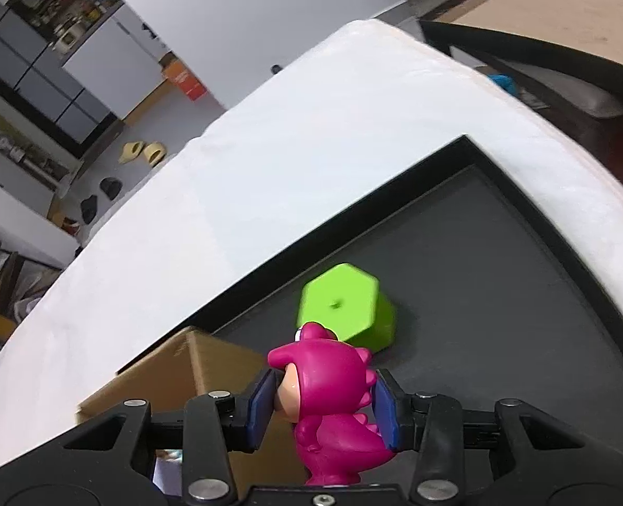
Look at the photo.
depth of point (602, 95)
Roughly 26.6cm.

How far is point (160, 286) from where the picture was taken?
Looks like 43.5cm.

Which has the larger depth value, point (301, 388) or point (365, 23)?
Point (365, 23) sits farther back.

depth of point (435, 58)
The camera is 37.9cm from point (435, 58).

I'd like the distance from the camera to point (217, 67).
I'd estimate 128.4cm.

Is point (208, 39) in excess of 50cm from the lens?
Yes

